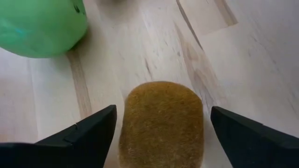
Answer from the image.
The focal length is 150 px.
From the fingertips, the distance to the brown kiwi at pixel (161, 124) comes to 2.4 cm.
